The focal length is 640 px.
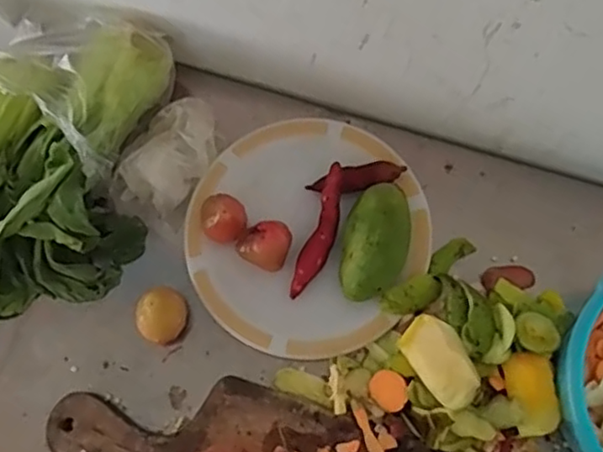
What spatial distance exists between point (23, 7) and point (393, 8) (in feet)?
1.20

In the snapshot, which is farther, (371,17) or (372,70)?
(372,70)

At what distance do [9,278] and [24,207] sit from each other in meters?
0.07

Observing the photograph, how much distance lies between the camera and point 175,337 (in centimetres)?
57.7

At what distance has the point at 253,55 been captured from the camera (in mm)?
610

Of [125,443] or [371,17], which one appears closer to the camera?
[371,17]

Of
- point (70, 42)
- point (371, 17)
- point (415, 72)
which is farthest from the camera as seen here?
point (70, 42)

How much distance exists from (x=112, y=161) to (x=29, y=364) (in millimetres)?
199

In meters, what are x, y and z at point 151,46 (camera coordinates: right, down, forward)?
(-0.135, -0.162, 0.581)

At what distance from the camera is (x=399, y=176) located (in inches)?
23.16

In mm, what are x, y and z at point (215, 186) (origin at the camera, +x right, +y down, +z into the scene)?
(-81, -37, 607)

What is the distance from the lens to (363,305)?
57.0cm

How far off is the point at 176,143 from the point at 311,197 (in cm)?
13.6

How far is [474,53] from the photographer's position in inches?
19.09

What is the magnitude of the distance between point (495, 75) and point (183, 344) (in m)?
0.35

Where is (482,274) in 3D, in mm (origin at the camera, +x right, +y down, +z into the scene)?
(165, 44, 586)

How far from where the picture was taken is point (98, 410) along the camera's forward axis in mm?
560

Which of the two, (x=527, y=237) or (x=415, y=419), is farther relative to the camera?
(x=527, y=237)

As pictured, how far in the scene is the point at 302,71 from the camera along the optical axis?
597mm

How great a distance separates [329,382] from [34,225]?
293mm

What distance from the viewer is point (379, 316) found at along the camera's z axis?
566 millimetres

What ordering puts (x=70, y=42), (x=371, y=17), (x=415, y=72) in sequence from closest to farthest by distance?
(x=371, y=17) < (x=415, y=72) < (x=70, y=42)

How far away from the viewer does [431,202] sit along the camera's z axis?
0.61 metres
